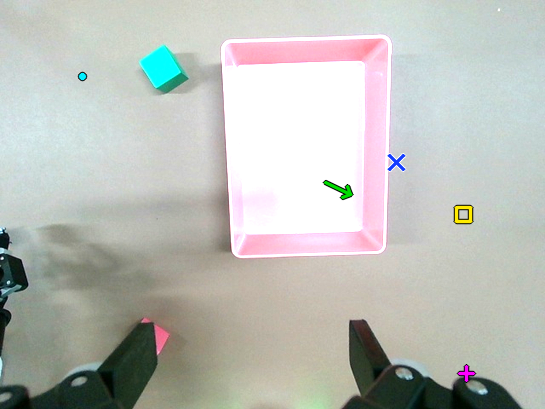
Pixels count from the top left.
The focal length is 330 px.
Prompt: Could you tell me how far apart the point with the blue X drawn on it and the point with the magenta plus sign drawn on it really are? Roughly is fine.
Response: 0.46 m.

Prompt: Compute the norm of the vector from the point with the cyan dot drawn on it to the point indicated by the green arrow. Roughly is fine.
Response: 0.51 m.

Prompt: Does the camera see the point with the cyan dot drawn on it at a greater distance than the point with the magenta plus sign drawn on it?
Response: No.

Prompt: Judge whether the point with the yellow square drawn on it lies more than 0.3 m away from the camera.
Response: Yes.

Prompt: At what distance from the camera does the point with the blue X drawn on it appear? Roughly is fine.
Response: 0.59 m.

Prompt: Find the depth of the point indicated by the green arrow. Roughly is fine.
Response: 0.60 m.

